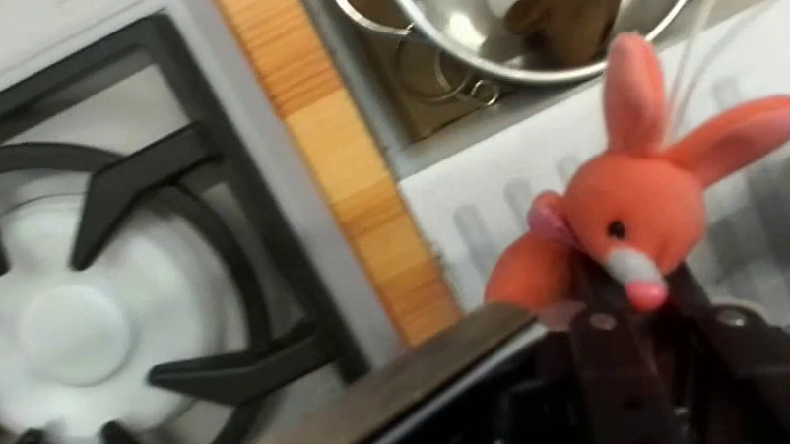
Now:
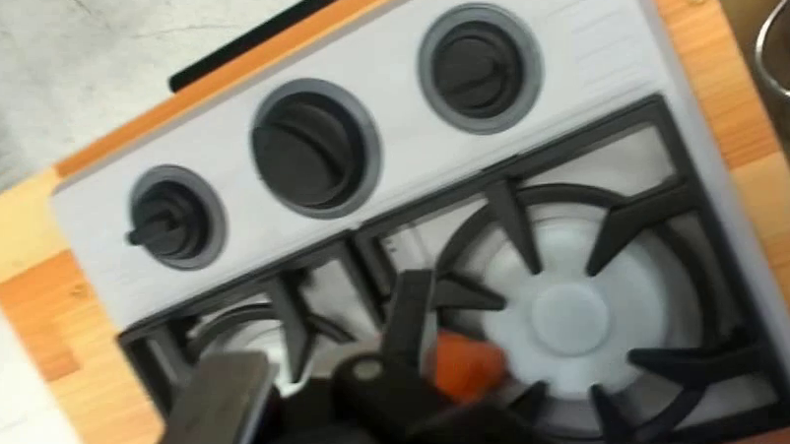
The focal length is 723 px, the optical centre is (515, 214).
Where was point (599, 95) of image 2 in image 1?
[76, 18]
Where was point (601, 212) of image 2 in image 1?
[87, 178]
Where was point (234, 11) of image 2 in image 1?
out of view
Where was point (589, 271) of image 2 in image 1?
[76, 263]
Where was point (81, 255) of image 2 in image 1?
out of view
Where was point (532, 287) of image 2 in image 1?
[11, 298]
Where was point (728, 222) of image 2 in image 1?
[276, 181]
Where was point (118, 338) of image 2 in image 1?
out of view
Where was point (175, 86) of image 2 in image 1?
out of view
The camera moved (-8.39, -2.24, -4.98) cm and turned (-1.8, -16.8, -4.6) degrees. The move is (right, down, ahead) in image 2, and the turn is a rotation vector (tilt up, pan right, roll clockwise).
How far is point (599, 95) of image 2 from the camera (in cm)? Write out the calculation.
Match in image 1: (76, 18)
Lens distortion: small
With the camera's turn undone = (76, 18) rotated by (1.8, 16.8, 4.6) degrees = (341, -6)
Shift in x = 341 - 599 = -258 px
Pixels from centre = 341 - 515 = -174 px
Depth = (focal length * move right - pixels from centre * move ahead) / shift = (723 * (-8.39) - (-174) * (-4.98)) / (-258) = (-6065.97 - 866.52) / (-258) = -6932.49 / (-258) = 26.9 cm
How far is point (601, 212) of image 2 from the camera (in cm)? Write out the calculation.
Match in image 1: (87, 178)
Lens distortion: small
With the camera's turn undone = (87, 178) rotated by (1.8, 16.8, 4.6) degrees = (341, 138)
Shift in x = 341 - 601 = -260 px
Pixels from centre = 341 - 515 = -174 px
Depth = (focal length * move right - pixels from centre * move ahead) / shift = (723 * (-8.39) - (-174) * (-4.98)) / (-260) = (-6065.97 - 866.52) / (-260) = -6932.49 / (-260) = 26.7 cm
